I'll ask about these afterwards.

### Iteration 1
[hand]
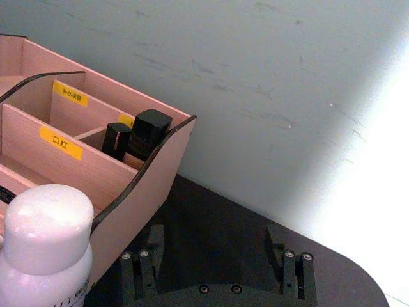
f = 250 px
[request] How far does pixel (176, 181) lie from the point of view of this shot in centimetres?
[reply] About 42.3 centimeters
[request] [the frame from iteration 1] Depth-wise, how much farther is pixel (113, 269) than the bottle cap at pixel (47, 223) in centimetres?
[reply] About 14.5 centimeters
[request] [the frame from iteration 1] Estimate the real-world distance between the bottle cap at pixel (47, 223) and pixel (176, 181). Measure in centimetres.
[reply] About 31.9 centimeters

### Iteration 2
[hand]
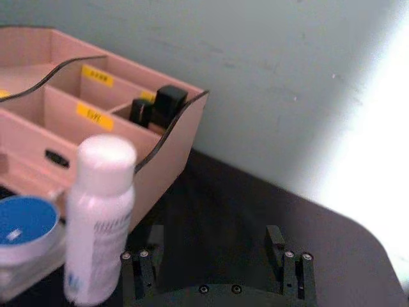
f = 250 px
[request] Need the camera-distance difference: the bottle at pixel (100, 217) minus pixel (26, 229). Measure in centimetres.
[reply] About -3.3 centimeters

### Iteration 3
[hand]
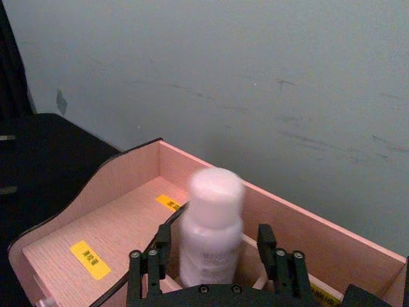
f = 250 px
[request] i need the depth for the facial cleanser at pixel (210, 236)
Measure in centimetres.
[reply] About 16.2 centimeters
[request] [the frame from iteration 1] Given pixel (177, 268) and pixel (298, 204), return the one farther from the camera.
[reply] Pixel (298, 204)

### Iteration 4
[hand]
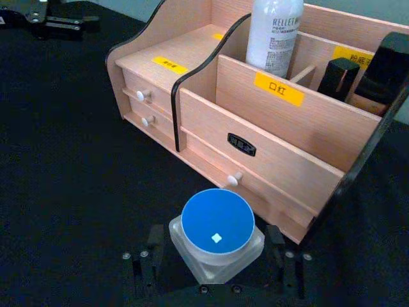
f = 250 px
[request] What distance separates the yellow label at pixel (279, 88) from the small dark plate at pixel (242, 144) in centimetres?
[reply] About 6.4 centimeters
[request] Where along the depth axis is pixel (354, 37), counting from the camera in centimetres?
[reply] About 26.2 centimeters
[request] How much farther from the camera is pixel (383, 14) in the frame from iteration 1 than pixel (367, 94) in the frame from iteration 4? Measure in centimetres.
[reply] 10.4 centimeters

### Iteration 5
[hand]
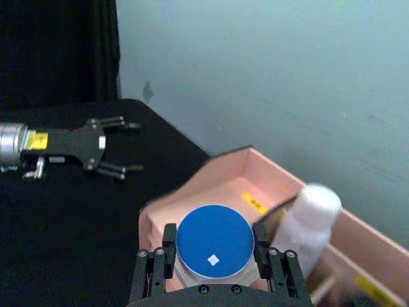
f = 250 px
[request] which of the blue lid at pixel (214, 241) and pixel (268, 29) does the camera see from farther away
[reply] Pixel (268, 29)
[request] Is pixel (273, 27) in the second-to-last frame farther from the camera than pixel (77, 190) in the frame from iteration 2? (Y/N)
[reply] Y
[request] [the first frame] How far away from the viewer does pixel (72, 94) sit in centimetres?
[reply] About 29.1 centimeters
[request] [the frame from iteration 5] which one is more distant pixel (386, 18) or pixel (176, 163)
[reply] Pixel (176, 163)
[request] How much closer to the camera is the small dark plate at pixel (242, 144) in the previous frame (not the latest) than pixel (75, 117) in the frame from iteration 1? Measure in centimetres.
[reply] 8.3 centimeters
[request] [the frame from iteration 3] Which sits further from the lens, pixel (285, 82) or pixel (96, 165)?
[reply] Pixel (96, 165)
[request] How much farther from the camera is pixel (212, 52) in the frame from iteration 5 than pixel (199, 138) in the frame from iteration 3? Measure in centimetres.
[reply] 12.3 centimeters
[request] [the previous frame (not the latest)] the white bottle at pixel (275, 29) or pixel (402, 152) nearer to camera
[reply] The white bottle at pixel (275, 29)
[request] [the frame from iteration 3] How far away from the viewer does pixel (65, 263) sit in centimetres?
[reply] About 22.3 centimeters
